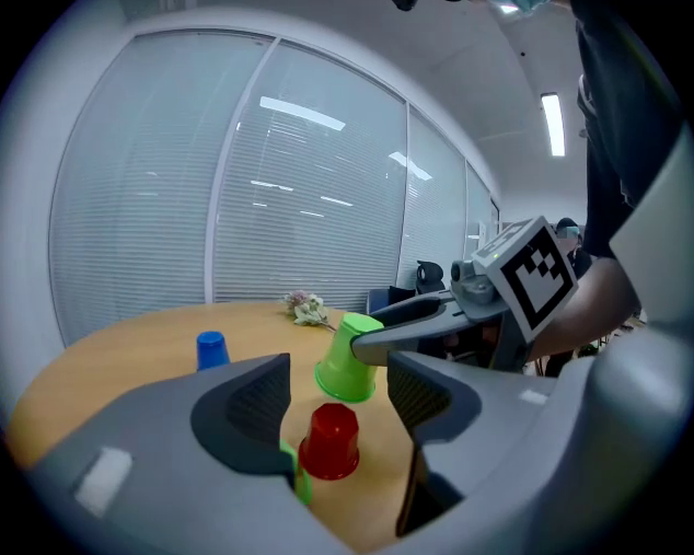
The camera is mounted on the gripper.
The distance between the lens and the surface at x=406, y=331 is 11.7 cm.
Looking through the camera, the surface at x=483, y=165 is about 195.9 cm away.
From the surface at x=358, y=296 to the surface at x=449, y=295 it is 85.4 cm.
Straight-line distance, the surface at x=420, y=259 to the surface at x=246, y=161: 130.3 cm.
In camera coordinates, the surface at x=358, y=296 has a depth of 100.5 cm.
